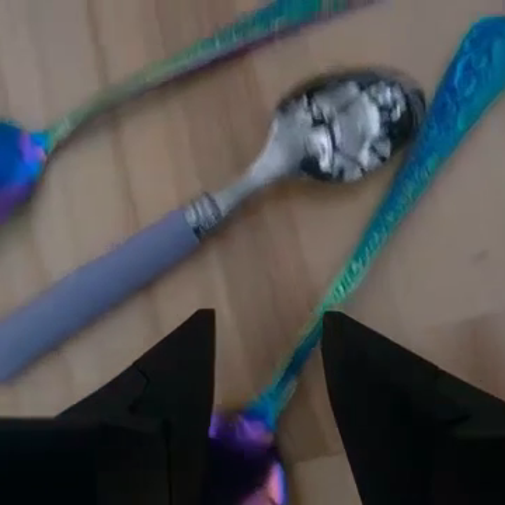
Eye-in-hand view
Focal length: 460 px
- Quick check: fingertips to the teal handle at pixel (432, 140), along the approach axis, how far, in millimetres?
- 41 mm
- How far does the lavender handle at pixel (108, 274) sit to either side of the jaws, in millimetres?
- 48 mm left
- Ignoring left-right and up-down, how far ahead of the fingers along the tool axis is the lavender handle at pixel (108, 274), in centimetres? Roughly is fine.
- 3 cm
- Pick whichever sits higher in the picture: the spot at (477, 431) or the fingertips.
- the fingertips
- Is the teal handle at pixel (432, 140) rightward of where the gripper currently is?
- yes
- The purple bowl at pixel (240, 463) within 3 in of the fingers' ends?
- yes
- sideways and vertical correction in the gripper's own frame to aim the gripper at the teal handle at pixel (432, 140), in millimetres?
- 48 mm right, 42 mm up
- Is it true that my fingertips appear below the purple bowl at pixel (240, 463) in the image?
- no
